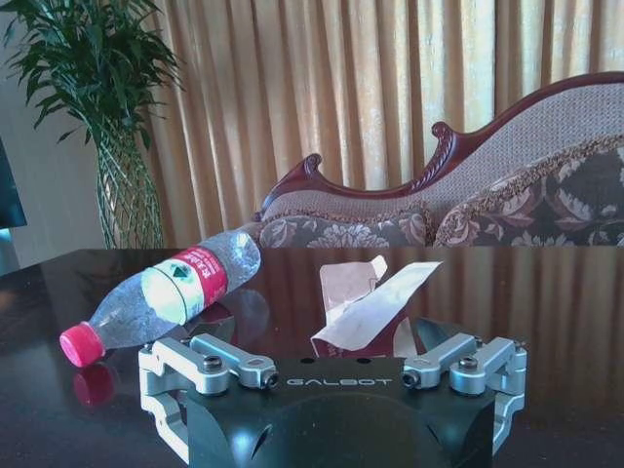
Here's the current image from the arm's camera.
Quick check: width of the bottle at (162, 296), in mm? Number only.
61

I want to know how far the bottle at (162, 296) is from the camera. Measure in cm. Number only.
34.4

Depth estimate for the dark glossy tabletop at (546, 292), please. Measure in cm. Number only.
34.5

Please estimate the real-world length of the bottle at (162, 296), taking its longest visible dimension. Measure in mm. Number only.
206

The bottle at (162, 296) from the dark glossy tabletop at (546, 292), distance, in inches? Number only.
13.7

